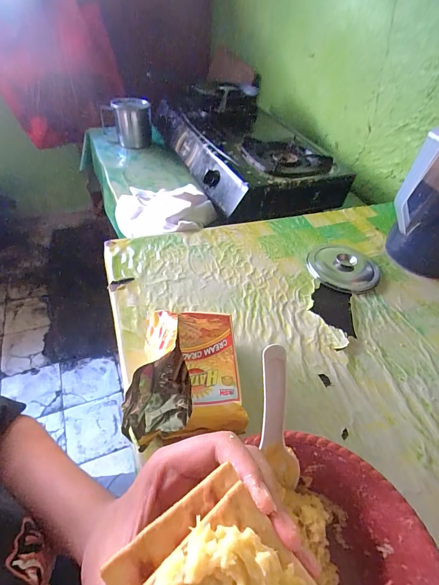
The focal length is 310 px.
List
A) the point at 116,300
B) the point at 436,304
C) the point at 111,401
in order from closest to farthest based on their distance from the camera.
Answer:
the point at 116,300
the point at 436,304
the point at 111,401

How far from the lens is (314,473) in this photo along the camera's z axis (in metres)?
0.299

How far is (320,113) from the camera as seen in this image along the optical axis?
42.17 inches

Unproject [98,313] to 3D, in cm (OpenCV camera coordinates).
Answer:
(-56.1, 9.9, 142.5)

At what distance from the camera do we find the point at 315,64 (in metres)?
1.054

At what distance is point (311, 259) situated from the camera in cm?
60.4

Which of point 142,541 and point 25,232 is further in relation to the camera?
point 25,232

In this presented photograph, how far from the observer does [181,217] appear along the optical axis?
2.124 ft

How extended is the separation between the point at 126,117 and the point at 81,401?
40.87 inches

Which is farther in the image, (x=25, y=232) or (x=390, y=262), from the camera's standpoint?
(x=25, y=232)

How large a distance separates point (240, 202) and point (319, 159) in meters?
0.272

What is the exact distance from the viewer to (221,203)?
77.2 centimetres

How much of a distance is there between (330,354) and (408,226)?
0.322 meters

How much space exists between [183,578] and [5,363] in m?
1.380

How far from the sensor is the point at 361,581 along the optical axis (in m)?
0.275

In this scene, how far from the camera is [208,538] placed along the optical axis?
114 millimetres

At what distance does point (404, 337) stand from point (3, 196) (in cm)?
178.6

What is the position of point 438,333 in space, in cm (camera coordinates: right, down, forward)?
(35.5, 6.7, 49.8)

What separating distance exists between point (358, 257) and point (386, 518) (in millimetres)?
458

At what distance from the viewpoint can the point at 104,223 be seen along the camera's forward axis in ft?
5.322

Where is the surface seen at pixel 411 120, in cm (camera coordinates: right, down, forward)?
(49.6, -44.6, 79.4)

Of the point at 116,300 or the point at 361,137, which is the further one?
the point at 361,137

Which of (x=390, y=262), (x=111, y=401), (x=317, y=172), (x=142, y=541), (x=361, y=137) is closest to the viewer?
(x=142, y=541)
